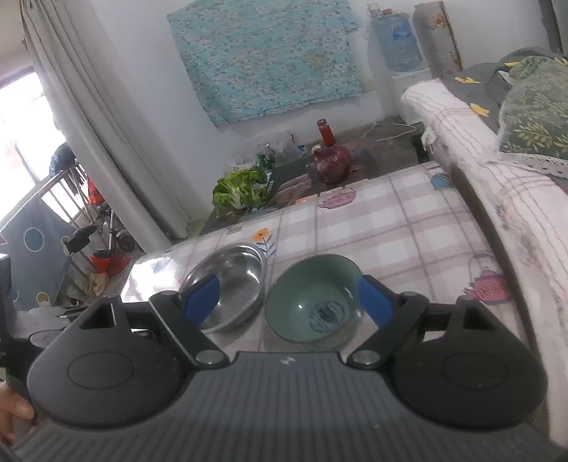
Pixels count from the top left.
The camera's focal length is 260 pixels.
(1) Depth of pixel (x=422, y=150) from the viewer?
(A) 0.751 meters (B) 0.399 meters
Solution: (A)
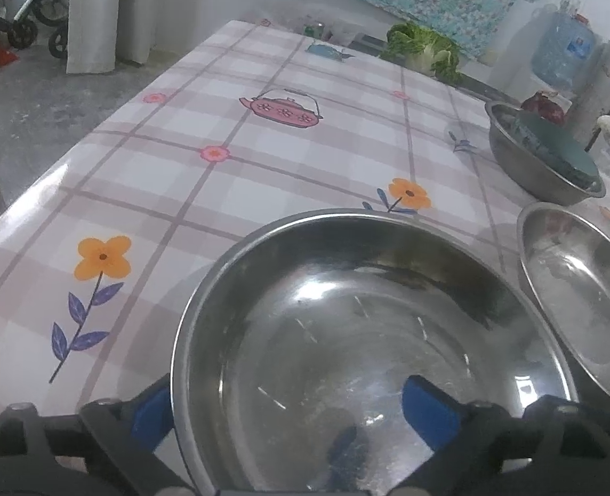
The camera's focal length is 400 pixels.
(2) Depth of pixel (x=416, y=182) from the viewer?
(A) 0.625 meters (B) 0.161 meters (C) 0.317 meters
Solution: (C)
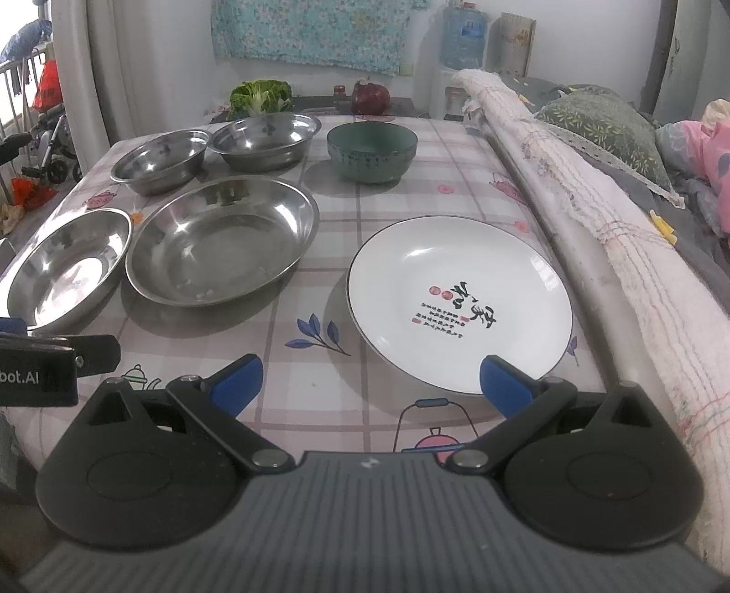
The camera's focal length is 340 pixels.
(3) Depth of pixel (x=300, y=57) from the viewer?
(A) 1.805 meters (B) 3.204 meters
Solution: (A)
